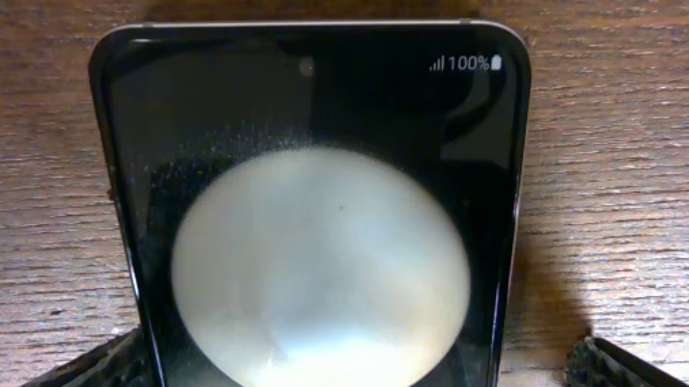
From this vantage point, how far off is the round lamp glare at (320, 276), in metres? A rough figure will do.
0.08 metres

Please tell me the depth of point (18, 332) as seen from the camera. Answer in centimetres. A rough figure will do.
10 centimetres

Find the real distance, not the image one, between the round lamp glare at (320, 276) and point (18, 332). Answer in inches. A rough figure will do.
3 inches

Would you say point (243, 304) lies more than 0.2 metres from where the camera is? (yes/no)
no

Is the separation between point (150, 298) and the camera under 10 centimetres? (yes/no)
yes

